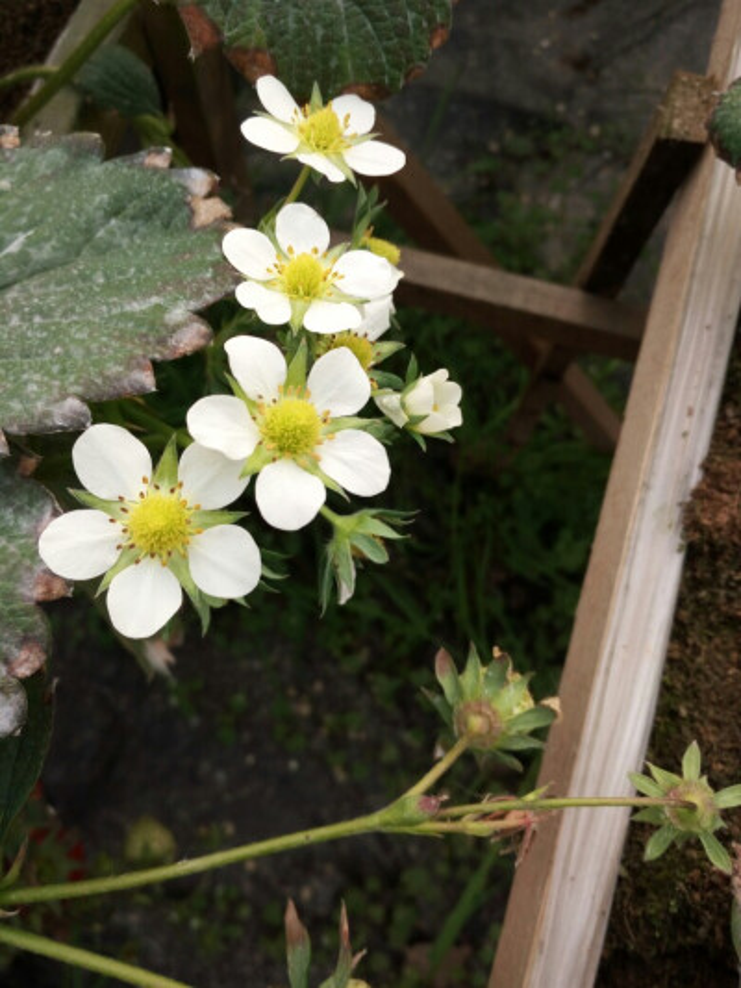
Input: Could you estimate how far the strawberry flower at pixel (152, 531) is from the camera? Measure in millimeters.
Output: roughly 228 millimetres
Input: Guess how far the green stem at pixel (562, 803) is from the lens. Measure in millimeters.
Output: roughly 229 millimetres
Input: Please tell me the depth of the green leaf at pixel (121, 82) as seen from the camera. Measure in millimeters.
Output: roughly 318 millimetres
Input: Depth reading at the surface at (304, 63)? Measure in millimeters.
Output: roughly 272 millimetres
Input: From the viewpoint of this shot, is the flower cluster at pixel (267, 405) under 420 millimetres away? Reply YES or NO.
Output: YES
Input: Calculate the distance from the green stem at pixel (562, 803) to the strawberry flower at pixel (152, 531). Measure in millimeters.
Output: roughly 71 millimetres
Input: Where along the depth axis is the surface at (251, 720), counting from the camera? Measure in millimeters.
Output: roughly 463 millimetres
